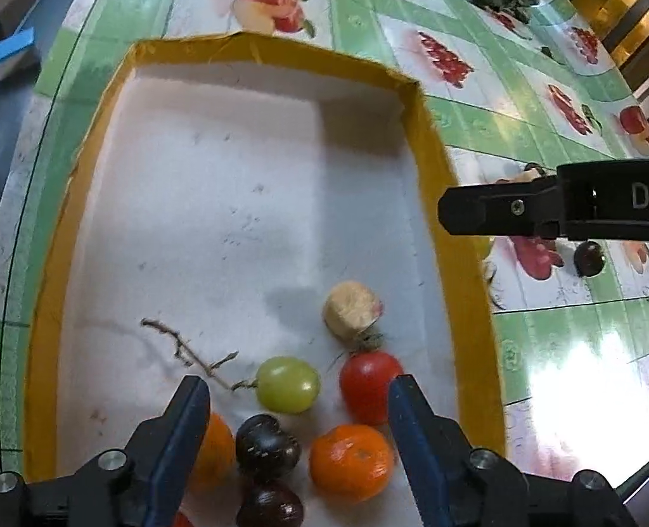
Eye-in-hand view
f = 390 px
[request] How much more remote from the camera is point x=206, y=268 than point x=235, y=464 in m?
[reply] 0.032 m
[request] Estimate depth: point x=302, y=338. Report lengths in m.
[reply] 0.186 m
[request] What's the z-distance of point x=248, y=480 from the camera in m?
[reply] 0.149 m
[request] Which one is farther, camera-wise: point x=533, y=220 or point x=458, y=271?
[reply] point x=458, y=271
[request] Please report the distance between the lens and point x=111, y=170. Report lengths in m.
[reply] 0.183 m
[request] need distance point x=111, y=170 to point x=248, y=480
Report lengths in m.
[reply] 0.170 m
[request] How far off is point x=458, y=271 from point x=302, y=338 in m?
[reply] 0.087 m
